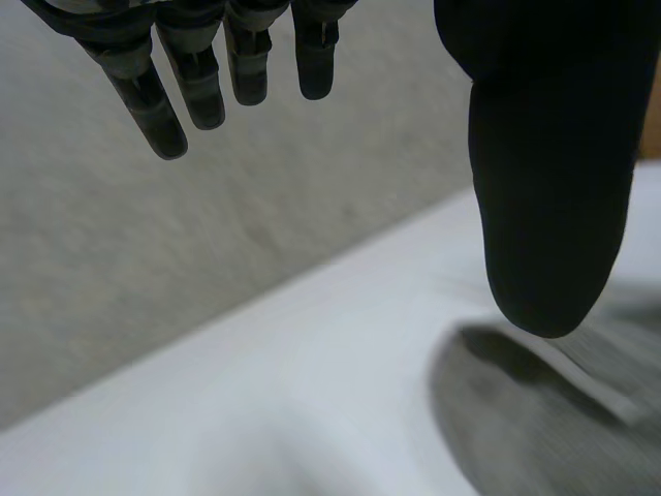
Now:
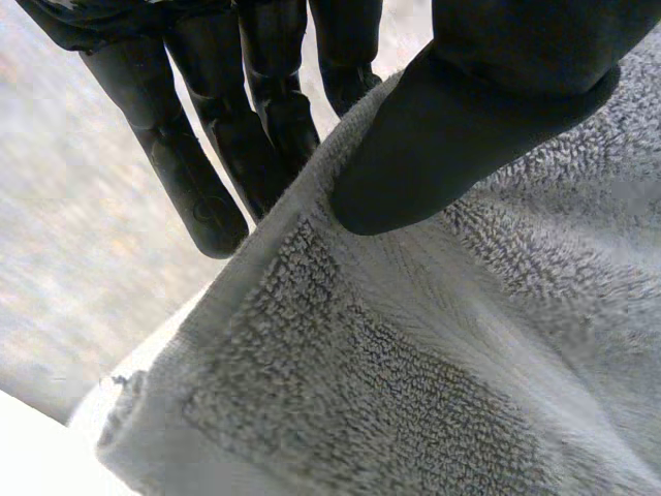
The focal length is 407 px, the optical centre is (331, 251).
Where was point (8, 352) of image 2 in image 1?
out of view
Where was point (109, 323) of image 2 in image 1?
out of view
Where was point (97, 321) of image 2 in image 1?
out of view
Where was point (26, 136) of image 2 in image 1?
out of view
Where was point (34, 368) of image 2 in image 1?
out of view
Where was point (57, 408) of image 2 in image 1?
out of view
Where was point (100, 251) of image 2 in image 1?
out of view
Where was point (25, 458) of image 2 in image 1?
out of view
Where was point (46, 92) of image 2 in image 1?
out of view
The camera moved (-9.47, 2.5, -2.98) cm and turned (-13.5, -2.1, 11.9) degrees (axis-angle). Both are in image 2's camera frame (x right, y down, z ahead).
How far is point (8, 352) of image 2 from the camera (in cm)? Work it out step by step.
Match in image 1: out of view, so can't triangulate
Depth ≈ 57.6 cm
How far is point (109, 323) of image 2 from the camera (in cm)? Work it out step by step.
Match in image 1: out of view, so can't triangulate
Depth ≈ 63.7 cm
